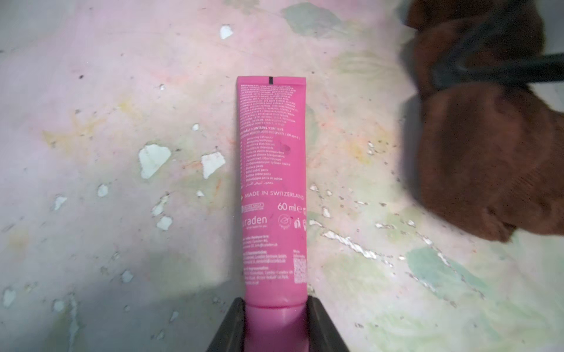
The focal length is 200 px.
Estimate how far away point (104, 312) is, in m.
0.10
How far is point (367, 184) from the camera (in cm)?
11.9
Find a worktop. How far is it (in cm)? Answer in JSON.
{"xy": [122, 121], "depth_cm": 12.0}
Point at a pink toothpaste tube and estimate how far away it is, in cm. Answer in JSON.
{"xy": [273, 188], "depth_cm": 9.6}
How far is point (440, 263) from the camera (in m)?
0.11
